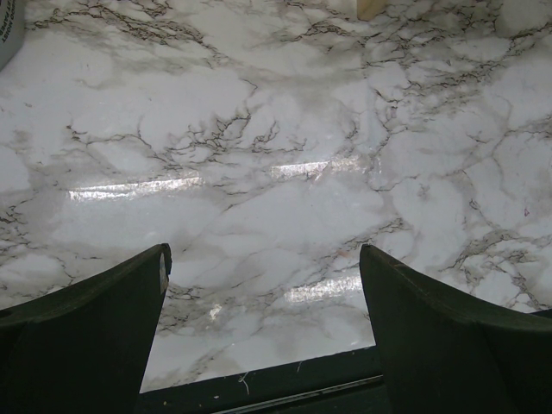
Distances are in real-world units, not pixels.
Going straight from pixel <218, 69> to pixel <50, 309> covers 26cm.
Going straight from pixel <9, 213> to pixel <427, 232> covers 37cm.
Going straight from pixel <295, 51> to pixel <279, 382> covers 30cm.
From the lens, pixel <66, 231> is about 27cm away.
